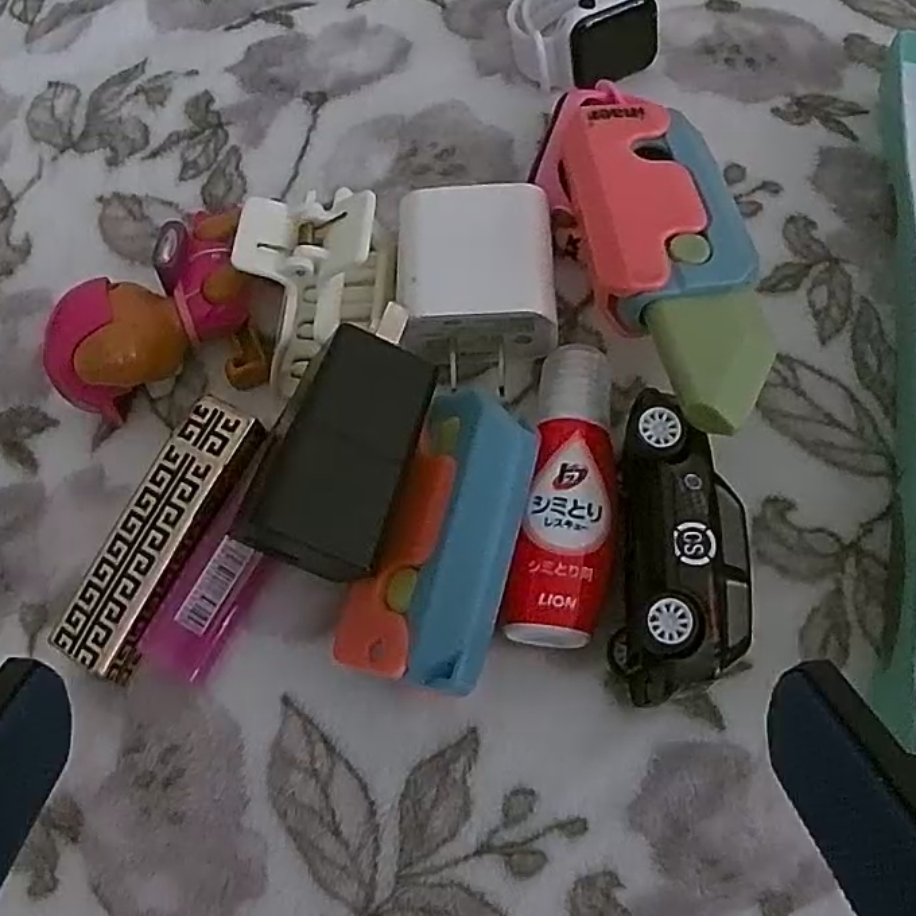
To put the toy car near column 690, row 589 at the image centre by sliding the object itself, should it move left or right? left
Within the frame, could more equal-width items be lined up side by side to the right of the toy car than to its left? no
